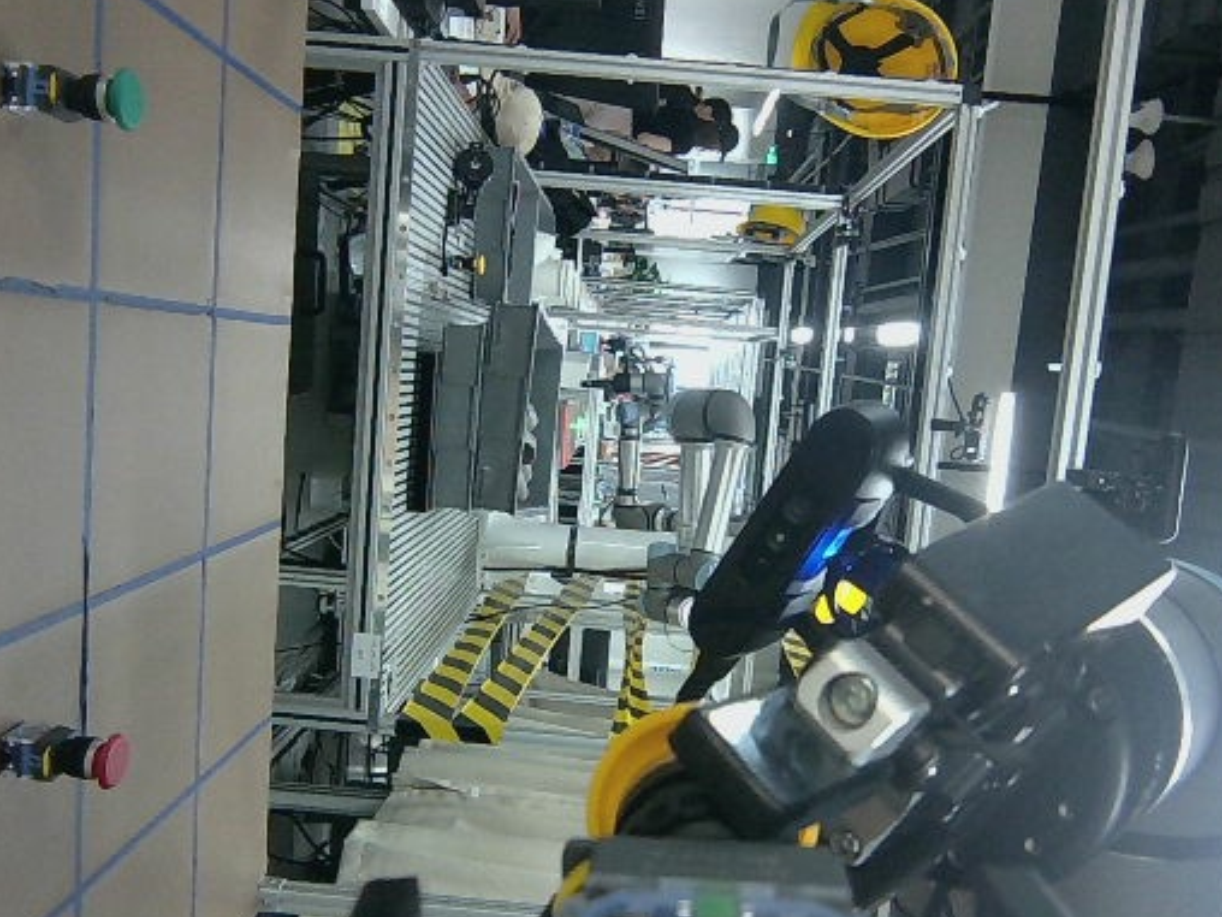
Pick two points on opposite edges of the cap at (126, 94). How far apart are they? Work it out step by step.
Real size: about 3.7 cm
Edges: (126, 68), (126, 128)
Size in pixels = 128 - 68 = 60 px
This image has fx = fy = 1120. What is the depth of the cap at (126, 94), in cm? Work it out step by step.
Distance from the camera = focal length * real size / size in pixels = 1120 * 3.7 / 60 = 69.1 cm
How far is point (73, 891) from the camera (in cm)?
90.2
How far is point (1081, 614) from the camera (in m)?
0.198
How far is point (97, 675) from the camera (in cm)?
90.9
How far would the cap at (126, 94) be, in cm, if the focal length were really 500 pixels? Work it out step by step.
Distance from the camera = focal length * real size / size in pixels = 500 * 3.7 / 60 = 30.8 cm
